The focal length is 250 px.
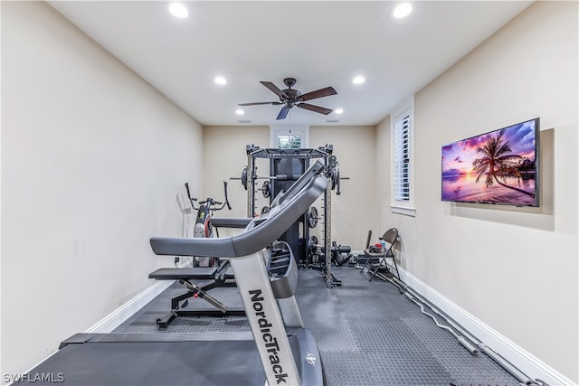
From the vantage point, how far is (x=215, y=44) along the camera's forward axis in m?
2.09

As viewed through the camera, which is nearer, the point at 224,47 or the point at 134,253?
the point at 224,47

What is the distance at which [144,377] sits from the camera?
142 centimetres

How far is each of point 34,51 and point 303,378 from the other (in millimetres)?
2575

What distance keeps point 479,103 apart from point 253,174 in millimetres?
2735

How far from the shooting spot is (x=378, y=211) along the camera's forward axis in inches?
182

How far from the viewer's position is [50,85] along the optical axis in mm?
1696

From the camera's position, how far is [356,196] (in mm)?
4801

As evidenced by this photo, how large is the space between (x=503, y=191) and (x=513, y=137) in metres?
0.39

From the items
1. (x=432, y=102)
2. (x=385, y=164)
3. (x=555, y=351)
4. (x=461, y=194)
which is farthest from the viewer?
(x=385, y=164)

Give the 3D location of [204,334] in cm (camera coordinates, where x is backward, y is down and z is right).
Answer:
(-187, 107, -64)

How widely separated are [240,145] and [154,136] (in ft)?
6.41

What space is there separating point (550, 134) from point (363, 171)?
324 centimetres

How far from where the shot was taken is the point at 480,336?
2076 mm

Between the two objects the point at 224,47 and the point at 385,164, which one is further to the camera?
the point at 385,164

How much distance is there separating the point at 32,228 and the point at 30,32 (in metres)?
1.25

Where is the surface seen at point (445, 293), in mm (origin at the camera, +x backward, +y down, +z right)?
(-2572, 1045, 1624)

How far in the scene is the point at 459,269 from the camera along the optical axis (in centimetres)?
239

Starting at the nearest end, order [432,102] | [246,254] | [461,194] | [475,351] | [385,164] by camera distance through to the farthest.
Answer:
[246,254], [475,351], [461,194], [432,102], [385,164]

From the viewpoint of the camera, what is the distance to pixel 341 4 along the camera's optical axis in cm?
163

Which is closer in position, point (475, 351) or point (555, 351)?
point (555, 351)

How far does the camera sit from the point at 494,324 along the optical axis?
197 cm

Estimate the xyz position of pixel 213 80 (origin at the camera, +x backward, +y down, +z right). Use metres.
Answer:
(-2.77, -1.27, -0.85)
